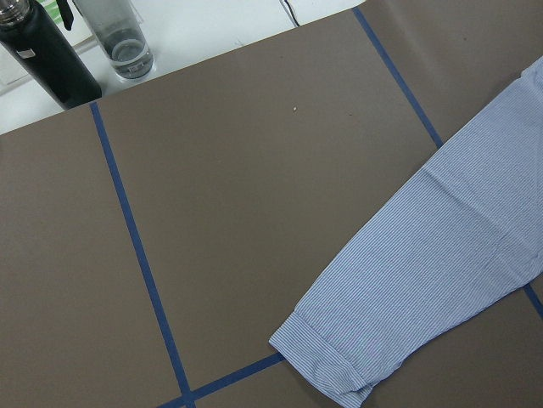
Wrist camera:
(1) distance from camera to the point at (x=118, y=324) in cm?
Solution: roughly 44.9 cm
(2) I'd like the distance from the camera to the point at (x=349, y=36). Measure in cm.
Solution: roughly 57.0 cm
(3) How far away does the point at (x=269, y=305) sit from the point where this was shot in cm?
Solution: roughly 45.4 cm
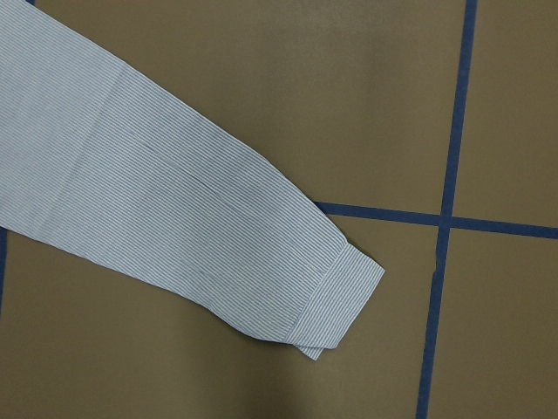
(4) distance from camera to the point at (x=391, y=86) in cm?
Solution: roughly 35.6 cm
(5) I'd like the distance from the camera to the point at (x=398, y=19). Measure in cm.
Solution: roughly 35.5 cm
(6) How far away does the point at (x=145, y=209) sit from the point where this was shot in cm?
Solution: roughly 36.8 cm
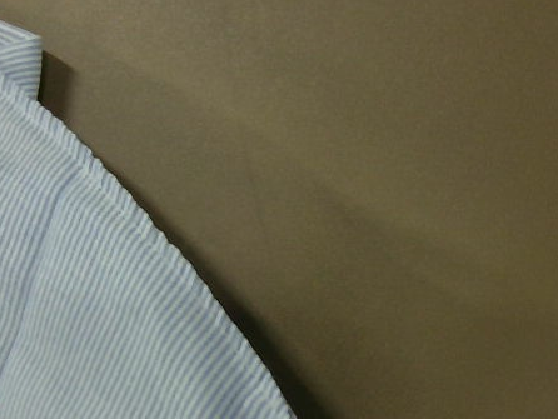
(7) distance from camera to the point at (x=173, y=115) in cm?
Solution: roughly 21.2 cm
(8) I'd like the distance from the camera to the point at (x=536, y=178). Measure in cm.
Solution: roughly 18.3 cm
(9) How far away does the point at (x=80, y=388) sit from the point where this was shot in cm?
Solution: roughly 18.5 cm
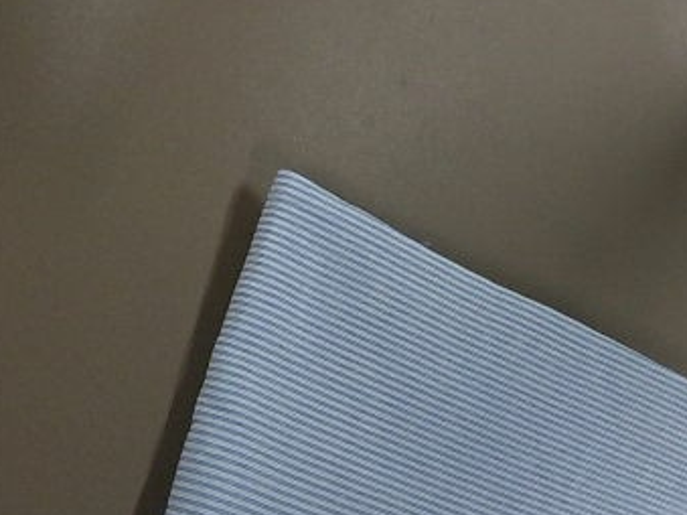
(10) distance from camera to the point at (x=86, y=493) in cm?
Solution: roughly 26.1 cm
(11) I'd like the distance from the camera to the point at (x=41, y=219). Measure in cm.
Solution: roughly 26.2 cm
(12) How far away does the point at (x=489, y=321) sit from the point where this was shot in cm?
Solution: roughly 34.0 cm
